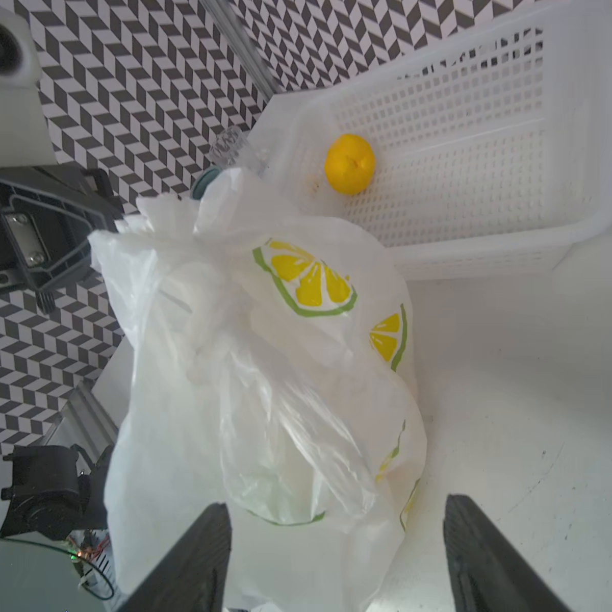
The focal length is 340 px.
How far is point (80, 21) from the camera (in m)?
0.533
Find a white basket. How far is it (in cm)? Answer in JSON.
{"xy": [492, 120], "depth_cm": 41.7}
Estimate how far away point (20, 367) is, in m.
0.606
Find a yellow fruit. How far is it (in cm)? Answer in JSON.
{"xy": [350, 162], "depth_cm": 46.7}
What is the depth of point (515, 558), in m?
0.067
